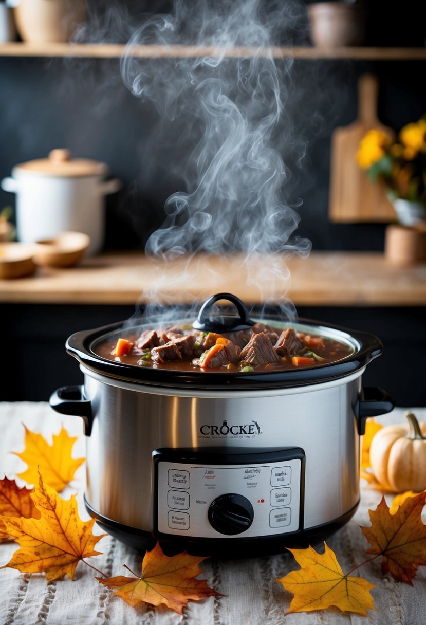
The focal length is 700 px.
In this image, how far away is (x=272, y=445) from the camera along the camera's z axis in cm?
89

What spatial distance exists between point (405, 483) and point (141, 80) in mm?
2488

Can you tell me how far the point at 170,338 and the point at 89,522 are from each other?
0.31 metres

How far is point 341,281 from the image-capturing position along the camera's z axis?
2691 mm

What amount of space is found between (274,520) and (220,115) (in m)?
2.76

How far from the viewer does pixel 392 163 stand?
3.03m

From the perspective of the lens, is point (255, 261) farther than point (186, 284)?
Yes

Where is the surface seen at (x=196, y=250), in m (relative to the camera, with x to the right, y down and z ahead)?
(-0.08, -0.29, 3.30)

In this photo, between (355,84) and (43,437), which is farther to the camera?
(355,84)

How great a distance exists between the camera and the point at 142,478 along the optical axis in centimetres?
91

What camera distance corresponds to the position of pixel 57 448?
117 cm

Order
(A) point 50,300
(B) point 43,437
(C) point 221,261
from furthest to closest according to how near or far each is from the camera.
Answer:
(C) point 221,261, (A) point 50,300, (B) point 43,437

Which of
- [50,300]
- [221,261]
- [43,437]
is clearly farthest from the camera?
[221,261]

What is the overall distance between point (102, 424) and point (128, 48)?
2.24 meters

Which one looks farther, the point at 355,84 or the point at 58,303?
the point at 355,84

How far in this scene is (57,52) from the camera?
287 cm

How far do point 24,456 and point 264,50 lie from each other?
220cm

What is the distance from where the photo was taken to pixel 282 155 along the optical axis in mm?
3232

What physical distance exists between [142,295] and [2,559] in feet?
5.33

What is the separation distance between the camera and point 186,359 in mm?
1030

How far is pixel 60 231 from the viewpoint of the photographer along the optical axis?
2982mm

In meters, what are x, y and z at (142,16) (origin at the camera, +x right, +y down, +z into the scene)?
(-0.31, -1.28, 3.05)

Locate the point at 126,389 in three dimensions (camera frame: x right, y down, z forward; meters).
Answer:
(-0.11, 0.10, 0.91)
